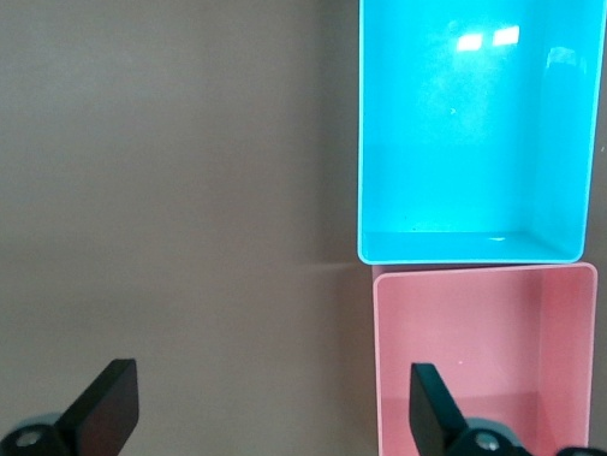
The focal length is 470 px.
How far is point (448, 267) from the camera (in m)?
0.518
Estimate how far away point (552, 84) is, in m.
0.537
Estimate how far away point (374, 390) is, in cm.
63.4
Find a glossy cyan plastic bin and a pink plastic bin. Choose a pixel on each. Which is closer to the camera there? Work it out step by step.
Glossy cyan plastic bin: at (482, 33), depth ≈ 54.8 cm
Pink plastic bin: at (506, 331), depth ≈ 61.3 cm
Compare the depths: 54.8 < 61.3
Closer: glossy cyan plastic bin
